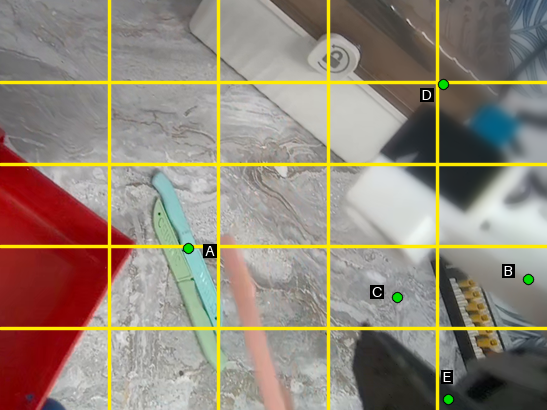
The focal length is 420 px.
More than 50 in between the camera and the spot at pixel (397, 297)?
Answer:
no
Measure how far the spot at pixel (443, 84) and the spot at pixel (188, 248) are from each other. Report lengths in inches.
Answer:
12.6
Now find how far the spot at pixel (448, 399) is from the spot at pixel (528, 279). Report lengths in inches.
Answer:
3.7
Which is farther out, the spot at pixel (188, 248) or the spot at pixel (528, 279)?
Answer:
spot at pixel (188, 248)
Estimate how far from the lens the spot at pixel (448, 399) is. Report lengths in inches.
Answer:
3.4
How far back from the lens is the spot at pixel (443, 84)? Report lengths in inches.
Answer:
19.5
